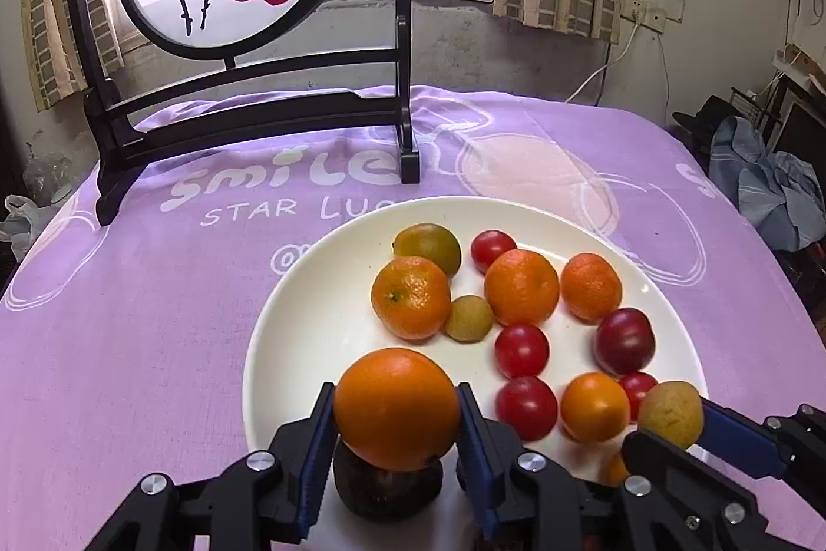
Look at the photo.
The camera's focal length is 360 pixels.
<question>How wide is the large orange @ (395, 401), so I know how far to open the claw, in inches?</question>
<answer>1.4in.</answer>
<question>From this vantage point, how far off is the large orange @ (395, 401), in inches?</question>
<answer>3.7in.</answer>
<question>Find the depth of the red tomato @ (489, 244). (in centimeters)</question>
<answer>22.1cm.</answer>
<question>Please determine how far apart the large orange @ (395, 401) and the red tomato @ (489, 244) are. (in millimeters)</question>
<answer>154mm.</answer>
